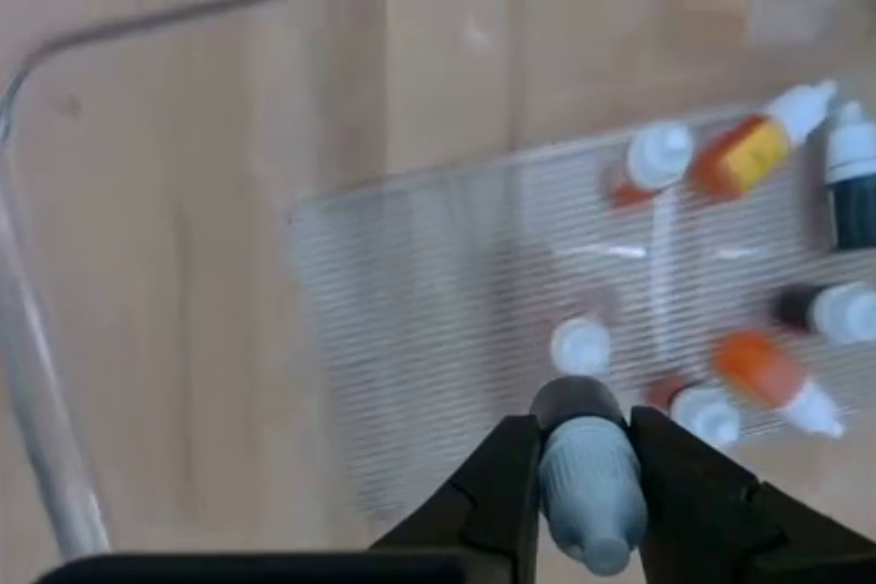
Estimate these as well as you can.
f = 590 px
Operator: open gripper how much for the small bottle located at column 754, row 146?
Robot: About 1.8cm, judging by the image.
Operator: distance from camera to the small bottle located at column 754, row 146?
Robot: It's 18.8cm away.
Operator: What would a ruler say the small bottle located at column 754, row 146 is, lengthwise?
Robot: It's about 5.9cm long.
